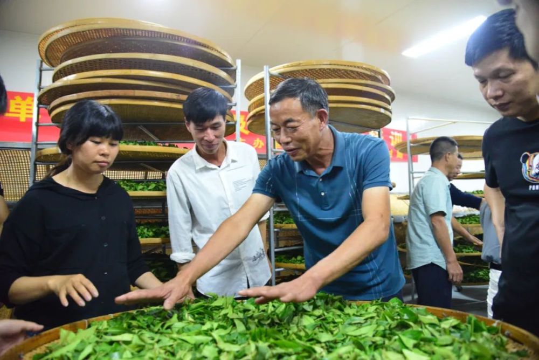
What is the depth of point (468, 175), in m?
4.270
